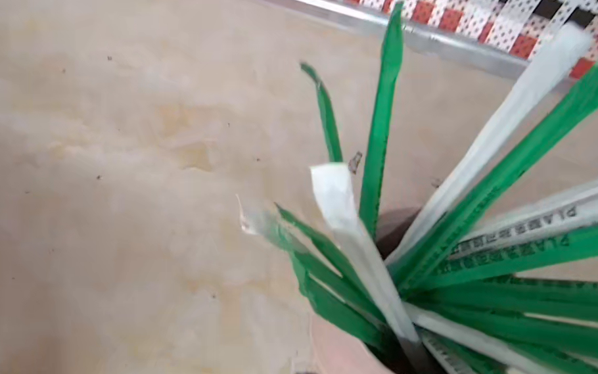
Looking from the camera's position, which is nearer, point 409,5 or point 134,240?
point 134,240

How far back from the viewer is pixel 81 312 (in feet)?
1.045

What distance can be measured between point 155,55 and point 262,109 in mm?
126

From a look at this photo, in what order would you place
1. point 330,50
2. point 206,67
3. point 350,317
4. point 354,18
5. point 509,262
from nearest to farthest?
point 350,317 < point 509,262 < point 206,67 < point 330,50 < point 354,18

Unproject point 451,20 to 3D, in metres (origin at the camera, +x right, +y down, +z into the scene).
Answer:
(0.164, -0.174, 0.517)

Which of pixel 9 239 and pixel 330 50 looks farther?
pixel 330 50

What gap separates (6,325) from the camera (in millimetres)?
305

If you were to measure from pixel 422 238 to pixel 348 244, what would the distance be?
102mm

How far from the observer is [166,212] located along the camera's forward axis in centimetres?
36.3

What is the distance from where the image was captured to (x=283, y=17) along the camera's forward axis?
1.567ft

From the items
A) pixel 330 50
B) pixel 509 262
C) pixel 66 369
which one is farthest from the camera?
pixel 330 50

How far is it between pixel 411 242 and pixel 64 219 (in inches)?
10.71

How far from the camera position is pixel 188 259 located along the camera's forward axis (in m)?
0.349

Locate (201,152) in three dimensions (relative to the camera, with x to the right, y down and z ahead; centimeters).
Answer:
(-9.0, -2.9, 39.3)

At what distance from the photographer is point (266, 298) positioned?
346 millimetres

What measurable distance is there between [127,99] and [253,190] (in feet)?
0.502

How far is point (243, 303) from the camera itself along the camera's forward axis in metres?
0.341

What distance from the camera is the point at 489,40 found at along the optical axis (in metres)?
0.517

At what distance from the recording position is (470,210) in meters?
0.244

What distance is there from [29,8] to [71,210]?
0.807 feet

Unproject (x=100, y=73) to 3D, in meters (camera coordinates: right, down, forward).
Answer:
(-0.201, -0.108, 0.416)

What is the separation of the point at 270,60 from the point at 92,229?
0.234m
